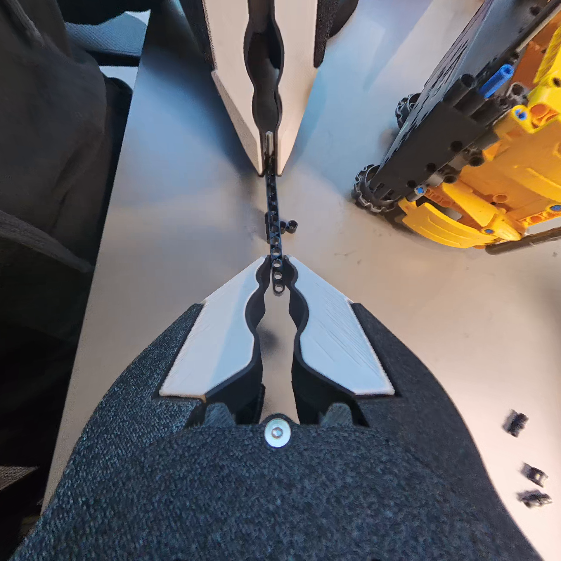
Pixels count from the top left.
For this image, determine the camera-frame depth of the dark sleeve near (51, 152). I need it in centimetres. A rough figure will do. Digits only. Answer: 14
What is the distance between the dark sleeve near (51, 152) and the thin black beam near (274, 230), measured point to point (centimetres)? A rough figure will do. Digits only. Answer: 14
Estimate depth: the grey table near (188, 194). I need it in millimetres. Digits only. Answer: 180
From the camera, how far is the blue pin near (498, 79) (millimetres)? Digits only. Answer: 85
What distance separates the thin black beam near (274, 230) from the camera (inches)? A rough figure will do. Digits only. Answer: 6
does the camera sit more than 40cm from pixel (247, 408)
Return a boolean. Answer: false
